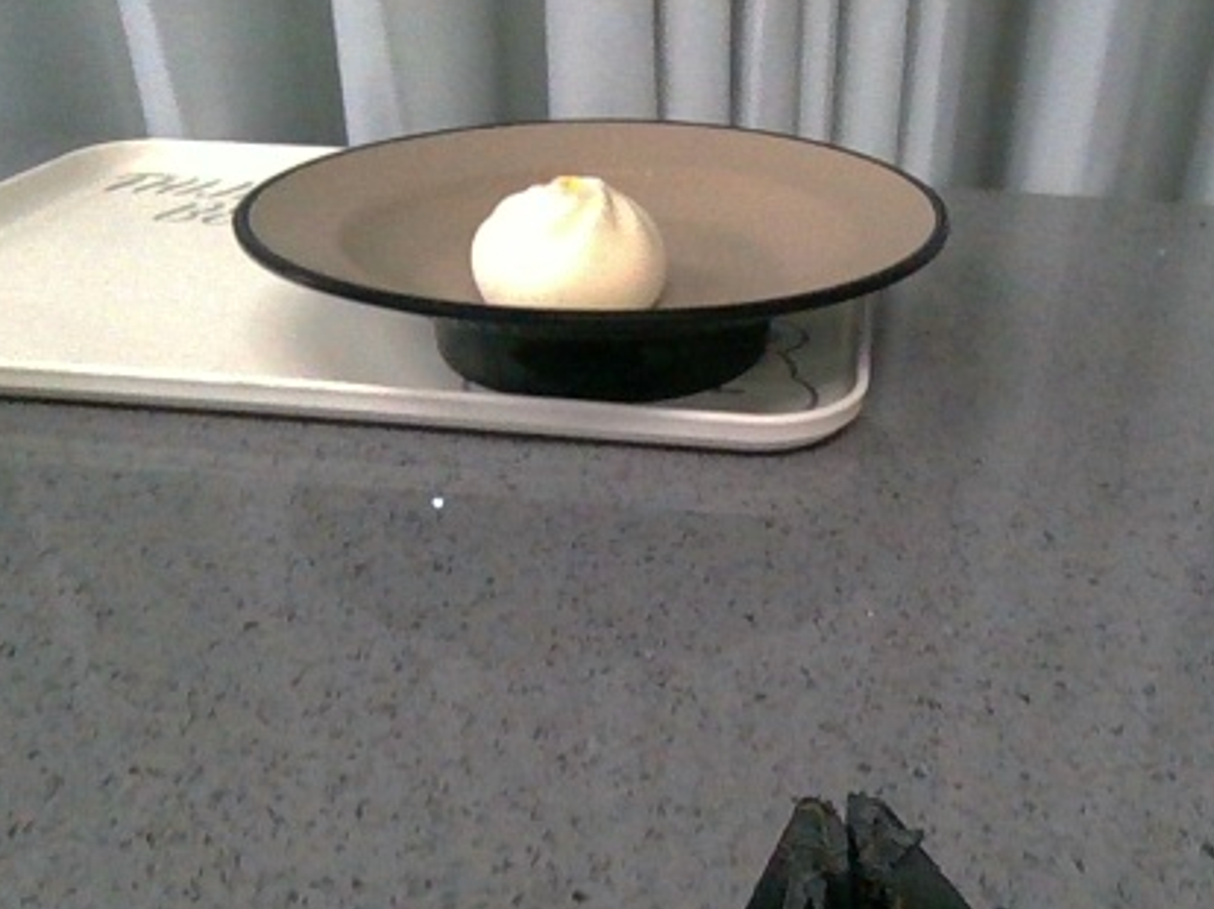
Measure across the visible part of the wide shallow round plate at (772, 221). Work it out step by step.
Actual size ≈ 21.4 cm
Opposite edges: (236, 228), (945, 228)
Size in the image = 945 − 236 = 709 px
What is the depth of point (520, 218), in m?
0.341
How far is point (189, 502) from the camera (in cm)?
31.4
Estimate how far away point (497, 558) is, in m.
0.293
